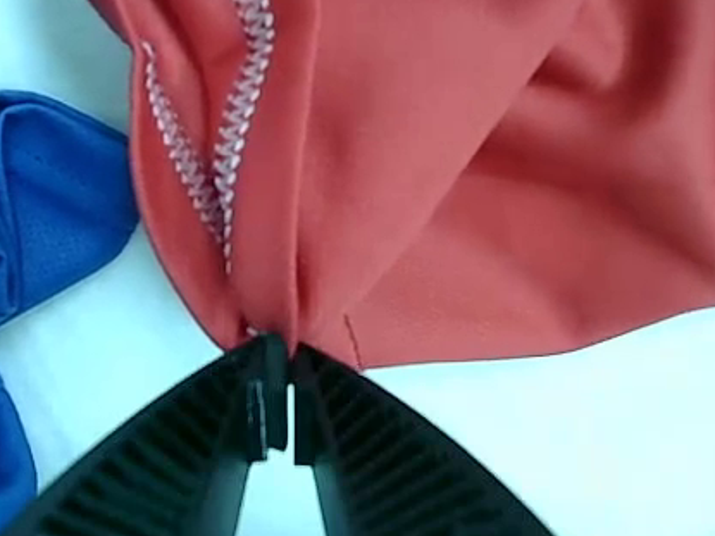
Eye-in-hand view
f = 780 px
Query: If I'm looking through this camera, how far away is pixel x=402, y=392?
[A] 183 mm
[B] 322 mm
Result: A
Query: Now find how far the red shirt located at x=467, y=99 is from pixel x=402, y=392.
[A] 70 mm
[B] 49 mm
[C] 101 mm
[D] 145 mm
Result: A
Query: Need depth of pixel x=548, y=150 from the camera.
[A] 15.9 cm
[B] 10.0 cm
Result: A
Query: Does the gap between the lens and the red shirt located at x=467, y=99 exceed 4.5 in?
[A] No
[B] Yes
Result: B
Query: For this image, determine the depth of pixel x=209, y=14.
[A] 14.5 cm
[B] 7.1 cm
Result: A
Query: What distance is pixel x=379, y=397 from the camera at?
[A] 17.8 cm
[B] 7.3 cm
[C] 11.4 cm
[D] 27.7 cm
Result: C
